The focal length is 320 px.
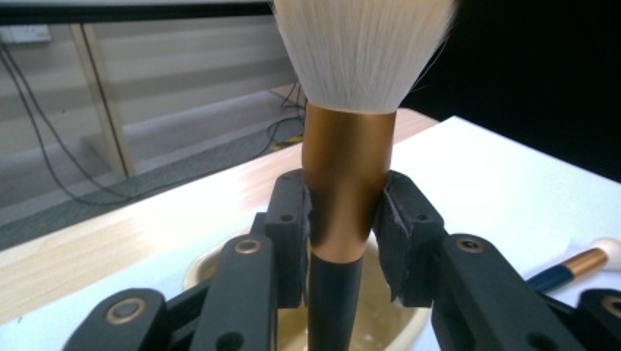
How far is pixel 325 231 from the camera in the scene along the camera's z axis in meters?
0.09

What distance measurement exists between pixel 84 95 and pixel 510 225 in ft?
4.22

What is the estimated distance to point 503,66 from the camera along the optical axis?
2.822 ft

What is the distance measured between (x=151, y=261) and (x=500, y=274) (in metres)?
0.26

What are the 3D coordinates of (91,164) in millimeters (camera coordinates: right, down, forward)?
(-874, -45, 1257)

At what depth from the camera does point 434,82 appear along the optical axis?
1.06 m

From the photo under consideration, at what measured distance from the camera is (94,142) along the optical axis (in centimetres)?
123.6

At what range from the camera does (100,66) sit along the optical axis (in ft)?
3.55

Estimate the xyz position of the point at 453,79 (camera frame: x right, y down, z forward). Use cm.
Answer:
(44.9, -30.4, 100.0)

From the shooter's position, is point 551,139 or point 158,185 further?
point 158,185

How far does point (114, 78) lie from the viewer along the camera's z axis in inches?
44.60

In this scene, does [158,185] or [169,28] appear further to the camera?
[158,185]

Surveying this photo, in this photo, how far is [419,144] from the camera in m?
0.46

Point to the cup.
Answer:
[381, 315]

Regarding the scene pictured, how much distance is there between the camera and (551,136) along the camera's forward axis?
798mm

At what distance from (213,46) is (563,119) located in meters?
1.25

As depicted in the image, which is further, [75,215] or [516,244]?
[75,215]

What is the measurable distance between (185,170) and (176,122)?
221mm
